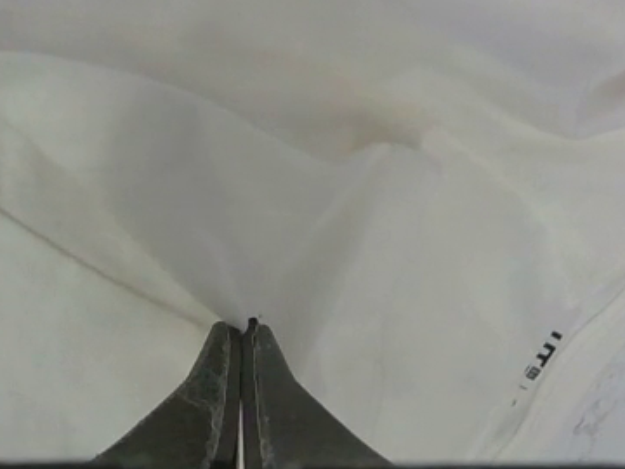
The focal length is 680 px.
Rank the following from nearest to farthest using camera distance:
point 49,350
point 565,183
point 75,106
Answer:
point 75,106, point 49,350, point 565,183

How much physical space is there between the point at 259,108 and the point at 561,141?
0.102 metres

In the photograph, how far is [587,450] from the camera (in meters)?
0.310

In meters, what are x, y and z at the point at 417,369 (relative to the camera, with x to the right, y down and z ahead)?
(0.036, 0.047, 0.240)

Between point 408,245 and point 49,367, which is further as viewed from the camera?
point 408,245

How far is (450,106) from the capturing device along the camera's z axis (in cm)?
20.7

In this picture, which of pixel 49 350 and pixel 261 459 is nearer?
pixel 261 459

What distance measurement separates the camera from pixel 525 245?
0.239m

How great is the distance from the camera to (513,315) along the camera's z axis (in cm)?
24.7

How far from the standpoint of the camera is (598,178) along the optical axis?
23.5 centimetres

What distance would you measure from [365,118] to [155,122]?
6.3 centimetres

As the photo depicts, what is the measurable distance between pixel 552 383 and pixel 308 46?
0.577 feet

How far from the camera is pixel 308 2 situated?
177mm

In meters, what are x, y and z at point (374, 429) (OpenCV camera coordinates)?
(0.021, 0.069, 0.240)

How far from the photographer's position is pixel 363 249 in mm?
212

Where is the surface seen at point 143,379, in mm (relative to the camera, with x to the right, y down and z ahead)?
(-49, 42, 193)

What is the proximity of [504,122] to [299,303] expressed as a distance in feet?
0.275

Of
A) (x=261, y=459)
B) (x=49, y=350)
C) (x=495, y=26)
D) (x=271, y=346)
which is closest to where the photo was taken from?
(x=261, y=459)

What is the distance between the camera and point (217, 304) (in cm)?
19.3

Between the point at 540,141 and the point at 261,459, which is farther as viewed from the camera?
the point at 540,141

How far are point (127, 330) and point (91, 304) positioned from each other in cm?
1.4

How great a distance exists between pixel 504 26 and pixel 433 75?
0.090 feet

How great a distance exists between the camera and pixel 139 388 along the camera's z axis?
0.193m
